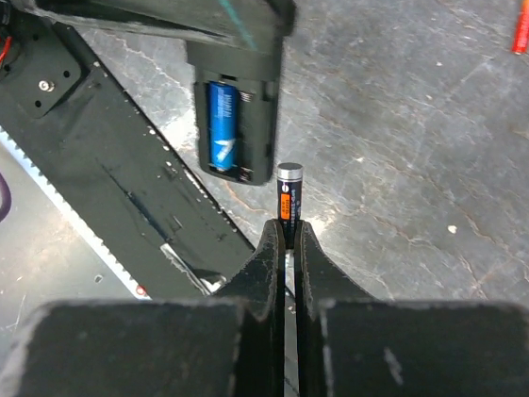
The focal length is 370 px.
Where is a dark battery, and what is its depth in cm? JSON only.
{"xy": [289, 172], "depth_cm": 13.9}
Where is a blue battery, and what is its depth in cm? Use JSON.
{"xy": [223, 94], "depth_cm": 15.0}
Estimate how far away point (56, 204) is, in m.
0.354
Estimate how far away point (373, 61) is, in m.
0.294
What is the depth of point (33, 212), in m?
0.359
